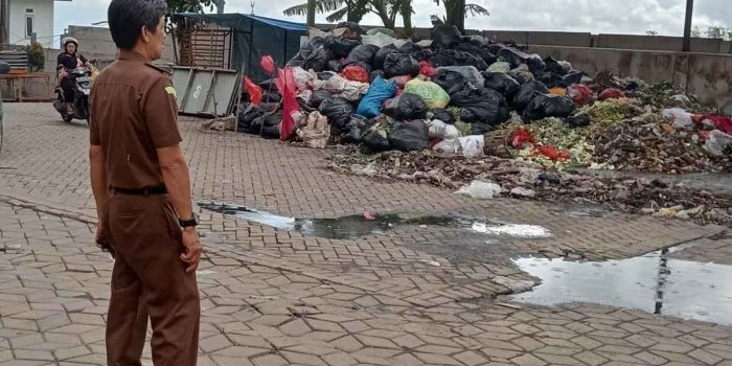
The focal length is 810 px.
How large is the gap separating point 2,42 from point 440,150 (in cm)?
1788

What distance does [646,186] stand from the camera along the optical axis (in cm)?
960

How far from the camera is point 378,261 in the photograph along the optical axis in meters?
5.96

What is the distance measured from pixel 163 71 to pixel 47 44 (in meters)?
36.5

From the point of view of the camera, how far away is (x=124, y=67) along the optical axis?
2914mm

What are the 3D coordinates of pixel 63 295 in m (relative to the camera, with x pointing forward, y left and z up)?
(4.68, 1.75, -0.65)

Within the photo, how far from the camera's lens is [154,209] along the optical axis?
2912 mm

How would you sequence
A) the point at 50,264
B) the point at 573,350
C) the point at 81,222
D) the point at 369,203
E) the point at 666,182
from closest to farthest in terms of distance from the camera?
the point at 573,350, the point at 50,264, the point at 81,222, the point at 369,203, the point at 666,182

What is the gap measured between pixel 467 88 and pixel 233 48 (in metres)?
7.74

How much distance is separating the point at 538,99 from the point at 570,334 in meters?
9.42

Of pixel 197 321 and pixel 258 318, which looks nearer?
pixel 197 321

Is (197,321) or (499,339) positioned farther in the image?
(499,339)

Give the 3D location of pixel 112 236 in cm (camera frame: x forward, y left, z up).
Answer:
(304, 95, -20)

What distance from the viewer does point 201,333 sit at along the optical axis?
4.17 meters

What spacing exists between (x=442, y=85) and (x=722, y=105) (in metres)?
5.19

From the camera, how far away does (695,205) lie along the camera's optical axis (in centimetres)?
895

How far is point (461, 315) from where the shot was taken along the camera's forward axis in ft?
15.7

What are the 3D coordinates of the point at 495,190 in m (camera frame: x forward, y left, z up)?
(9.12, -1.45, -0.09)

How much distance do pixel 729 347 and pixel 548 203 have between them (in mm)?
4444

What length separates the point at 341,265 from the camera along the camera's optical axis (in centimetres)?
581

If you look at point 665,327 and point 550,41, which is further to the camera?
point 550,41

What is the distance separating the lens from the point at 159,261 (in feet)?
9.66

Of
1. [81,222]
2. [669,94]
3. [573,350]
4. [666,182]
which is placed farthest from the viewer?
[669,94]
